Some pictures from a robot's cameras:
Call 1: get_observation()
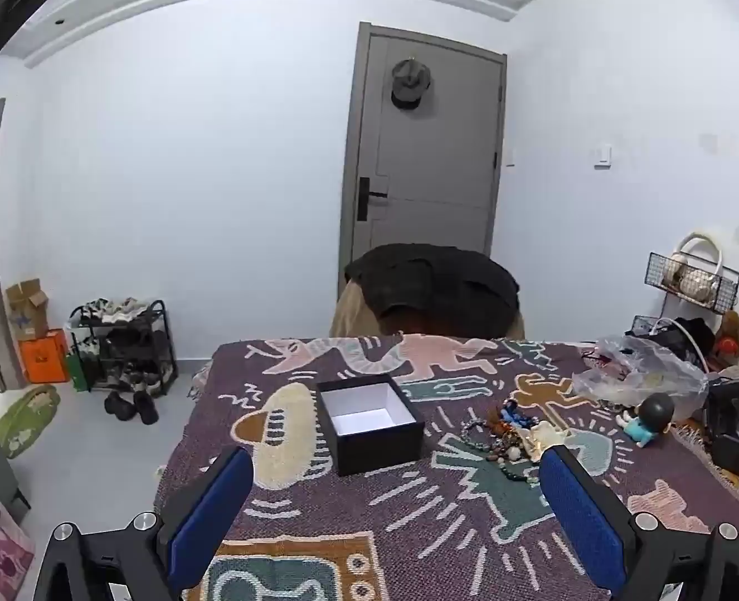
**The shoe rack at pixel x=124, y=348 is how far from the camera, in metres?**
~1.55m

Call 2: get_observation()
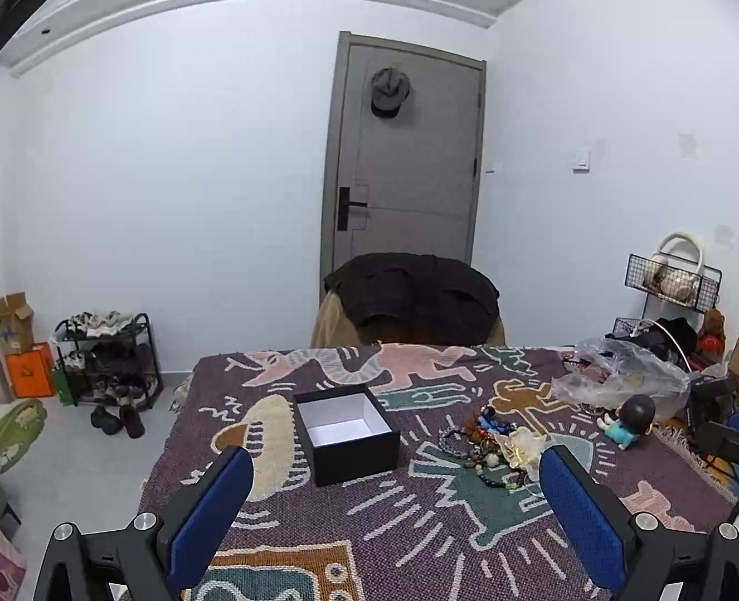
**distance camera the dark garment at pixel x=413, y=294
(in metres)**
~0.92m

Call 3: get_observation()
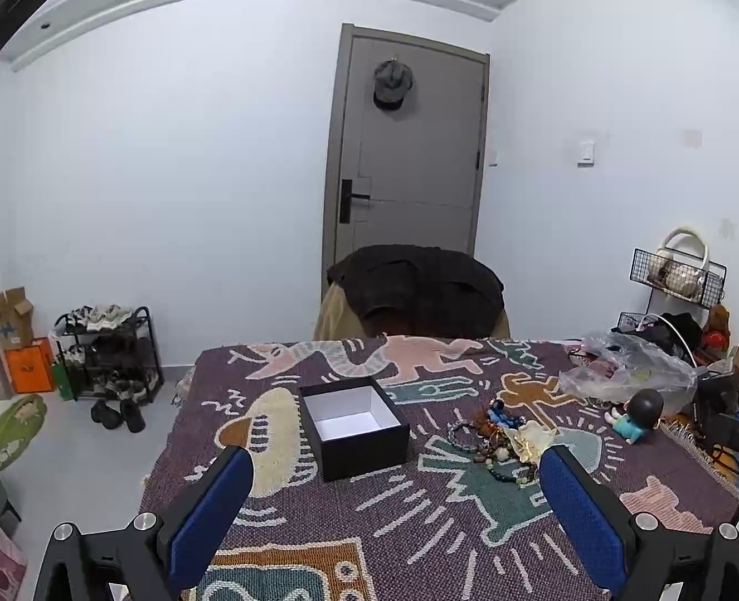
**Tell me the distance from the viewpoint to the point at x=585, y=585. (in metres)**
~0.19m

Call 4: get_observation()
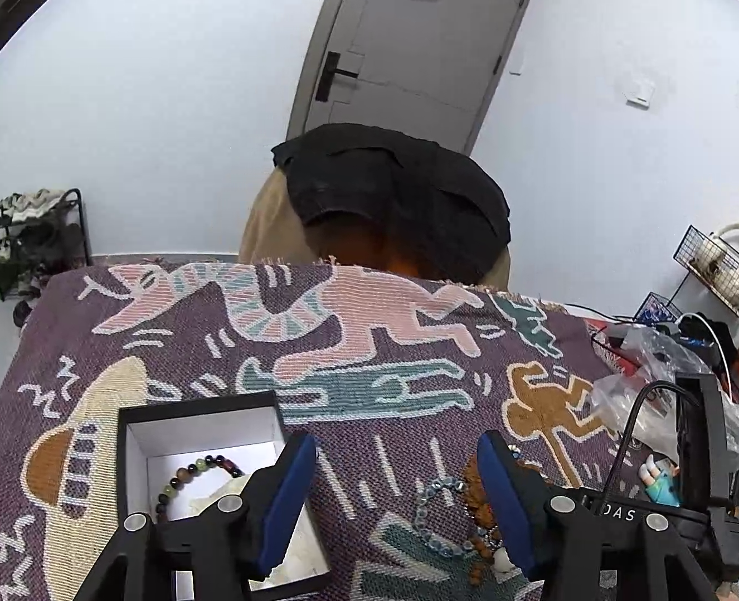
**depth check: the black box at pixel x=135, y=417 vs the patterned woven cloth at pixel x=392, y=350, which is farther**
the patterned woven cloth

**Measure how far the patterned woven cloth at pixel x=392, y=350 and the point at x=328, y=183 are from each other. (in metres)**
~0.31m

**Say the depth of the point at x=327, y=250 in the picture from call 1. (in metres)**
~1.84m

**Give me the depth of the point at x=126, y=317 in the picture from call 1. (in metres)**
~1.50m

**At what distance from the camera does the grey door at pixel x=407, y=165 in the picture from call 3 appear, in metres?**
~1.78m

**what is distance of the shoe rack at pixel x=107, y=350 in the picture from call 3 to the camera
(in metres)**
~1.49m

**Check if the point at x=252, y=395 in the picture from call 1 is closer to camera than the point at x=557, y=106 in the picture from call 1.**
yes

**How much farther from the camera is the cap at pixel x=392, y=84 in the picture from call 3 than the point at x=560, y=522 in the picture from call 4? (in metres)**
1.45m

